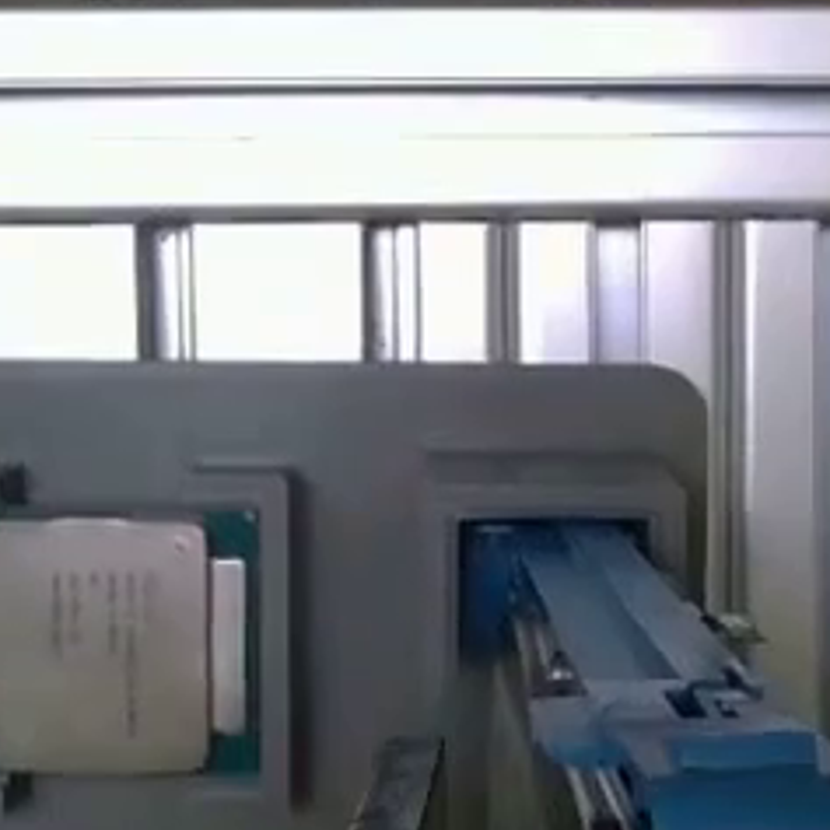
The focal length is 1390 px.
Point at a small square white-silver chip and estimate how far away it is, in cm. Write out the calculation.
Pixel: (92, 632)
Edge pixels: (92, 520), (92, 772)
Apparent size = 772 − 520 = 252 px
Real size ≈ 4.2 cm
Depth = focal length × real size / apparent size = 1390 × 4.2 / 252 = 23.2 cm
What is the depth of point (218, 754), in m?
0.23
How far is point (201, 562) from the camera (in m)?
0.23
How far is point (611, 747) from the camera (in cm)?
13.8
